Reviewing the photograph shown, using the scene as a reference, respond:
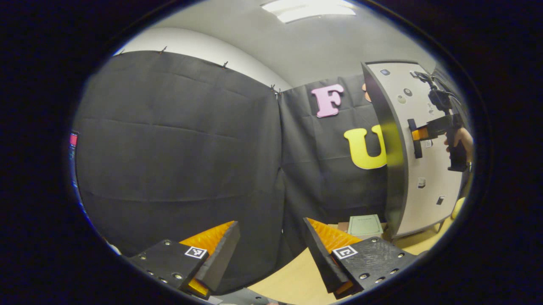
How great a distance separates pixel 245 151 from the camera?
2.953ft

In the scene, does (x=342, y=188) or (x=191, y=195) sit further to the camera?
(x=342, y=188)

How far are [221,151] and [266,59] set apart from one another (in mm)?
2283

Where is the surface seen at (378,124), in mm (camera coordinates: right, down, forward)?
(811, -253, 756)

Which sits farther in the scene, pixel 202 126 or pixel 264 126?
pixel 264 126

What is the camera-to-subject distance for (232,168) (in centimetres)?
79.3

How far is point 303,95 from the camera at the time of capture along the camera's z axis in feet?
3.963

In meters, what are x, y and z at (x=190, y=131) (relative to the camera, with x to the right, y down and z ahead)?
(-0.429, -0.138, 0.633)

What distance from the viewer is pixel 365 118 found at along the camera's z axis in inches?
32.62

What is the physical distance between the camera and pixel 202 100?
717 mm

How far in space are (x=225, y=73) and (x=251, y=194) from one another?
3.606 ft

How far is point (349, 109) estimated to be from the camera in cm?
92.2

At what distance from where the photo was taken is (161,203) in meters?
0.436

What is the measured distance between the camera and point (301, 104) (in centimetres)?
119.8

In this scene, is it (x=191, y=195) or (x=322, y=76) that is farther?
(x=322, y=76)

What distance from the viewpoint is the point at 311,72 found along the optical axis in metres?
2.231

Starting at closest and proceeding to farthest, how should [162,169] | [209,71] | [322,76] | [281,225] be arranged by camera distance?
[162,169]
[209,71]
[281,225]
[322,76]

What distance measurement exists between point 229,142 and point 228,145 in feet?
0.072

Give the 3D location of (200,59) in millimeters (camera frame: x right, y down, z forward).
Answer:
(-548, -845, 710)

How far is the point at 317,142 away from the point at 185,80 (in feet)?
3.618

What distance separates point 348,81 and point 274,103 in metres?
0.808

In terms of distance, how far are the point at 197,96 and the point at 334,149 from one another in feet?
3.453

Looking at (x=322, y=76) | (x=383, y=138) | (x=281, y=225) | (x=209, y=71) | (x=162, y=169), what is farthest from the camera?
(x=322, y=76)
